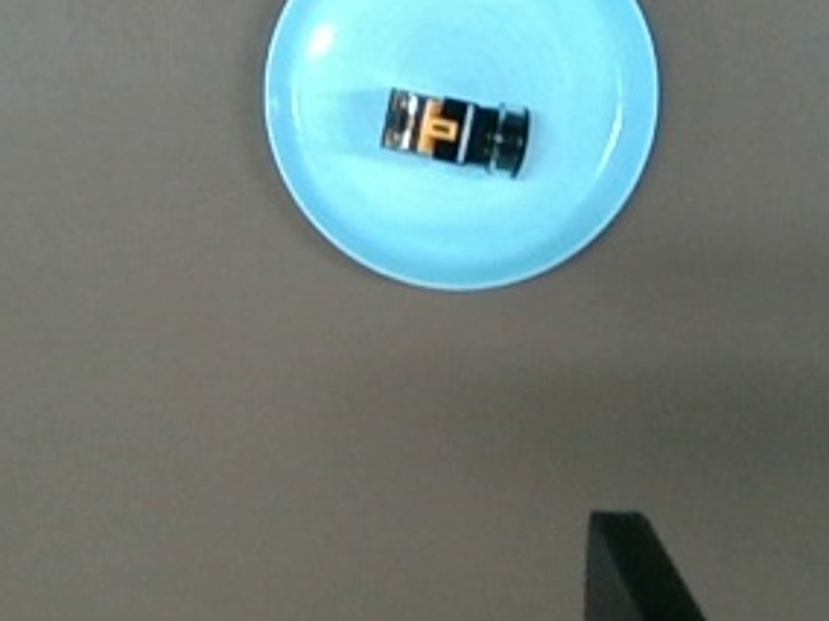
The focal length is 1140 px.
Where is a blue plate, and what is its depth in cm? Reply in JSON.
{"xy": [480, 1], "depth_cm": 54.5}
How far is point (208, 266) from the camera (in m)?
0.563
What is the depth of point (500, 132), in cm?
52.3
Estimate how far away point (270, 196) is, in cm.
56.0
